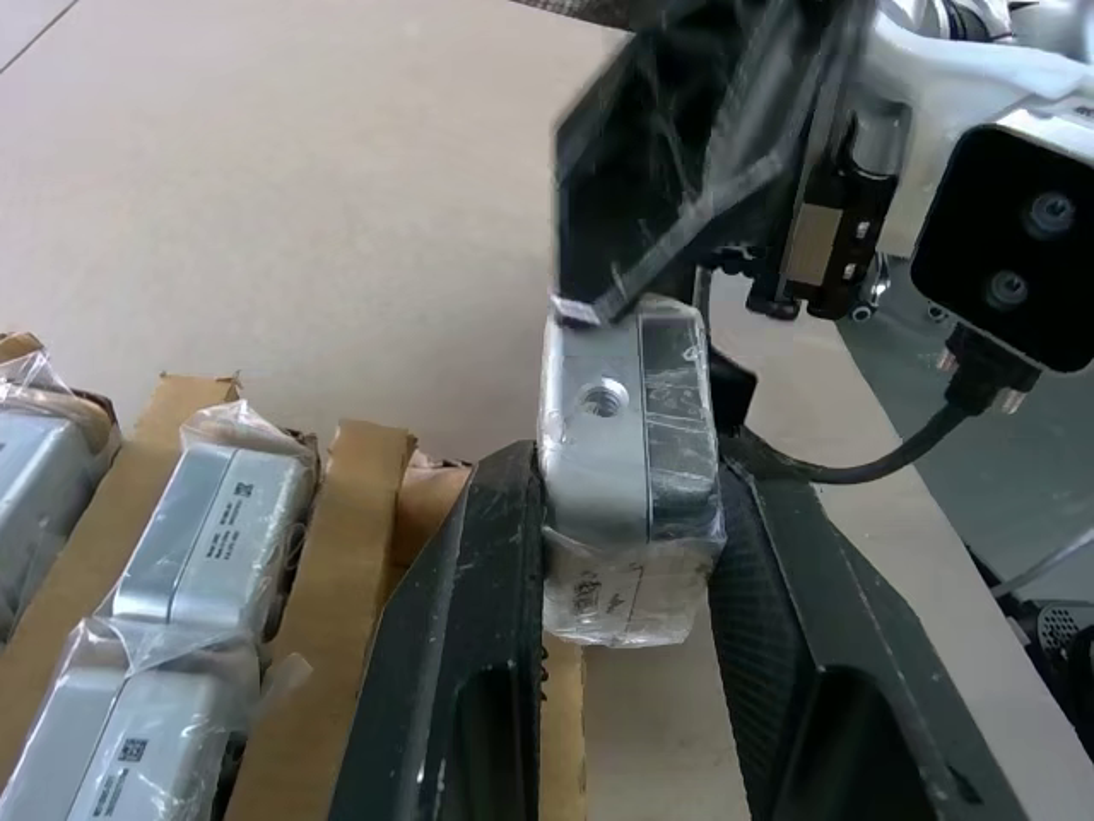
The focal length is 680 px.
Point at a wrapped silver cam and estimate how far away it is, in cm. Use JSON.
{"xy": [624, 462], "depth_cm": 8.1}
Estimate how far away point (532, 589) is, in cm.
6.6
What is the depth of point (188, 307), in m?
0.22
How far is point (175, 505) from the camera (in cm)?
12.5
